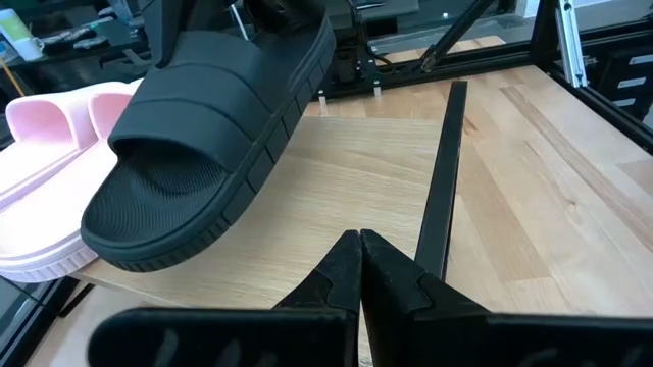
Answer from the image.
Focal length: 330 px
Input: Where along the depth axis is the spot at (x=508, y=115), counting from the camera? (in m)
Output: It's roughly 0.51 m from the lens.
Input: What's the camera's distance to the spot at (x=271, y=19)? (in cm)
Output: 26 cm.
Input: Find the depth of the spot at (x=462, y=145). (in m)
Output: The spot at (x=462, y=145) sits about 0.48 m away.
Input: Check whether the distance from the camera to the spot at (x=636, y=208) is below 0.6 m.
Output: yes
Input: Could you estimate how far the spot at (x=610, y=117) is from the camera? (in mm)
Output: 461 mm from the camera.
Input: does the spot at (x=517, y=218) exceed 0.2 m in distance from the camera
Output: yes
